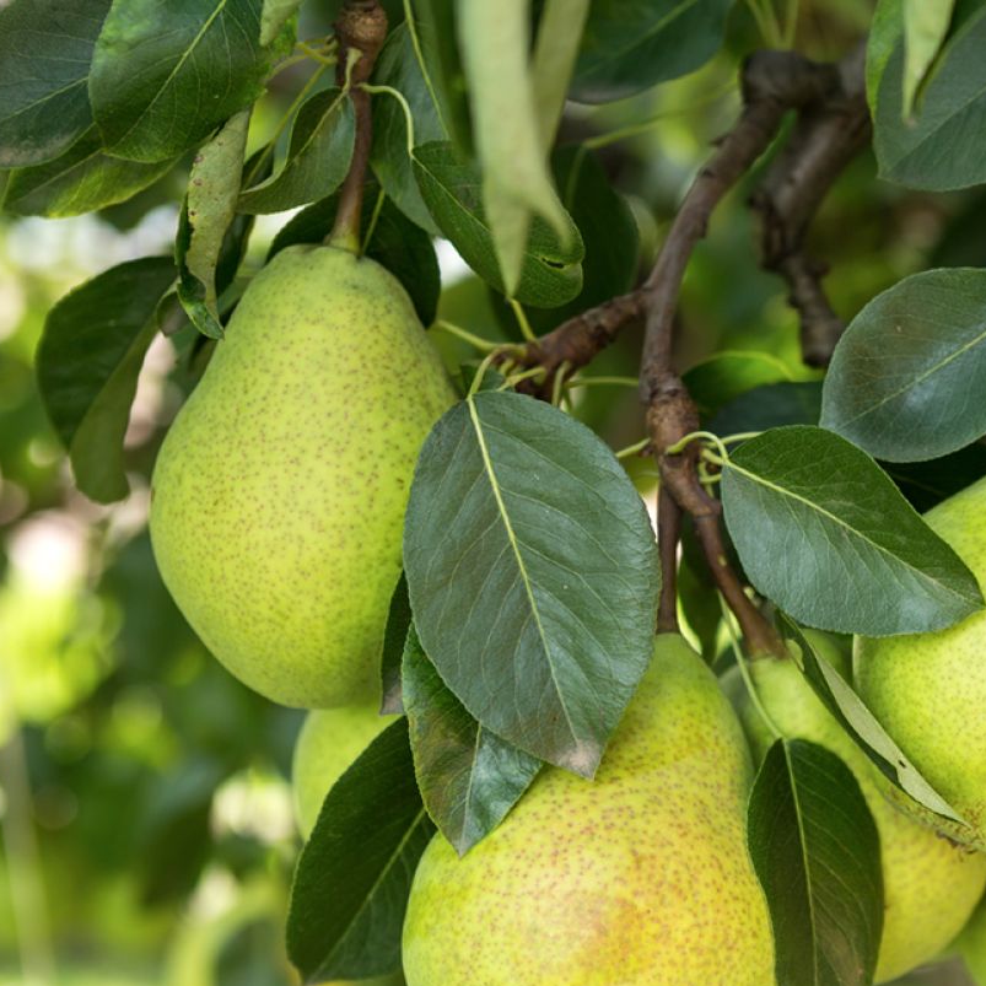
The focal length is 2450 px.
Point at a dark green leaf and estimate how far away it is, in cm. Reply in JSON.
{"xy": [529, 574], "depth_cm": 47.7}
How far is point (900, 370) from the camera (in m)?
0.508
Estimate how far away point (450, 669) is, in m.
0.467
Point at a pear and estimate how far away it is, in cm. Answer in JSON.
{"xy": [608, 928], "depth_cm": 47.8}
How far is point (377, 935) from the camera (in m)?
0.539
